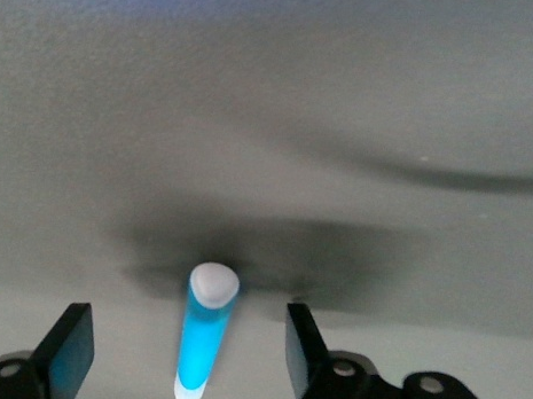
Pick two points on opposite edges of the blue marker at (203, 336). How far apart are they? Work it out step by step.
Actual size ≈ 1.5 cm
Opposite edges: (181, 331), (222, 341)
Size in pixels = √((222 - 181)² + (341 - 331)²) = 42 px
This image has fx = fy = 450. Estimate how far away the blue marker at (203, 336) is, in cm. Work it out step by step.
Distance = focal length · actual size / size in pixels = 450 · 1.5 / 42 = 16.1 cm
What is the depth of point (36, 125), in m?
0.11
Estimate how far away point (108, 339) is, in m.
0.22
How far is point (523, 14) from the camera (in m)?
0.07
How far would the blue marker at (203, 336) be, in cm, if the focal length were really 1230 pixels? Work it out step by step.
Distance = focal length · actual size / size in pixels = 1230 · 1.5 / 42 = 43.9 cm
